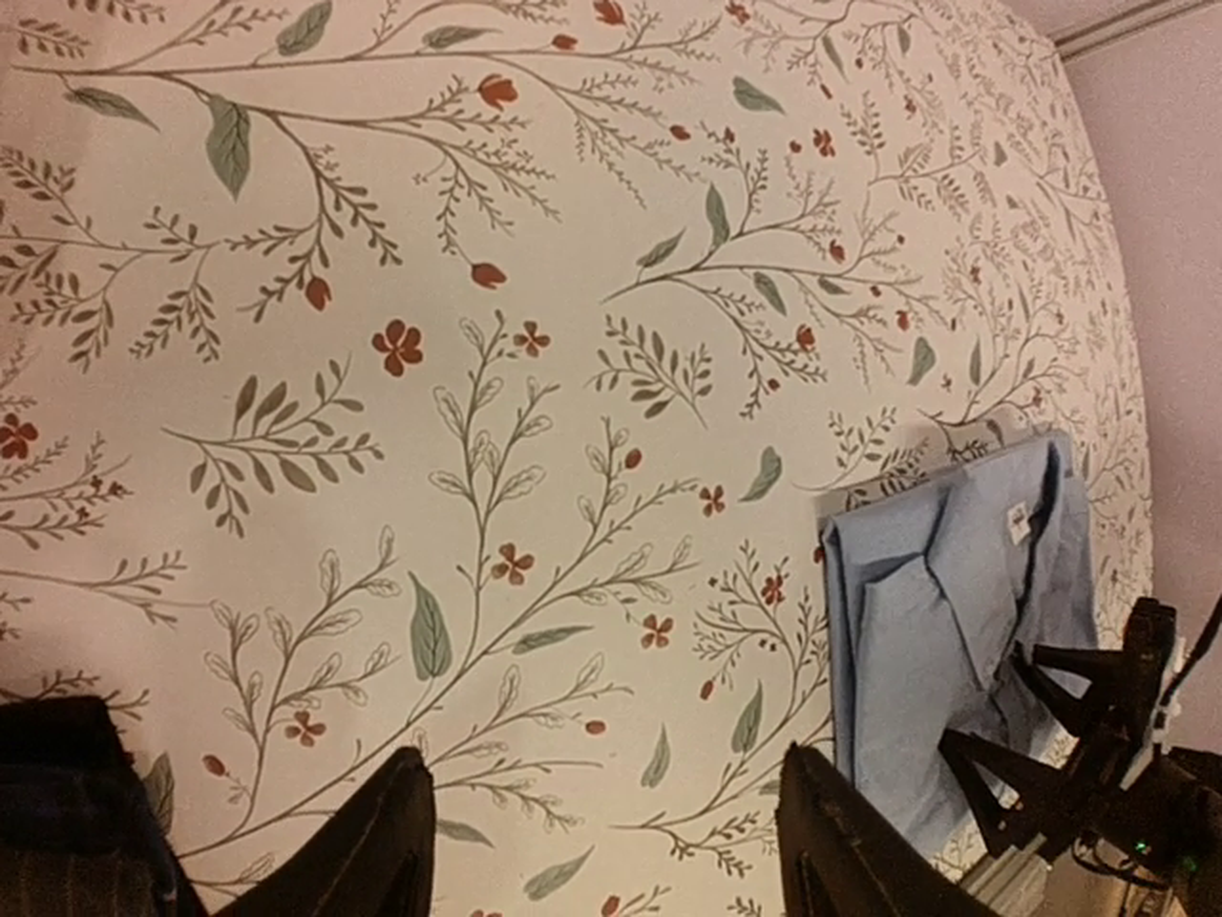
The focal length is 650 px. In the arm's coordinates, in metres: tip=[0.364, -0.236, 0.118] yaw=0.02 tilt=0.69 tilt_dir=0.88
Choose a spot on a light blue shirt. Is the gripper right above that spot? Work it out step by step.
Light blue shirt: at (961, 568)
Where the gripper would land: (434, 631)
Offset right in the picture ≈ 0.271 m
Offset up in the picture ≈ 0.000 m
Picture right, in the arm's axes = (cos(yaw), sin(yaw)) = (cos(0.02), sin(0.02)) = (1.000, 0.020)
Picture up, in the arm's axes = (-sin(yaw), cos(yaw)) = (-0.020, 1.000)
Move = offset right × picture right + offset up × picture up = 0.271 × (1.000, 0.020) + 0.000 × (-0.020, 1.000) = (0.271, 0.005) m
New position = tip + move = (0.364, -0.236) + (0.271, 0.005) = (0.635, -0.231) m
Distance to move = √(0.271² + 0.005²) = 0.271 m
Lined up (within 0.02 m)? 0.271 ≥ 0.02, so no
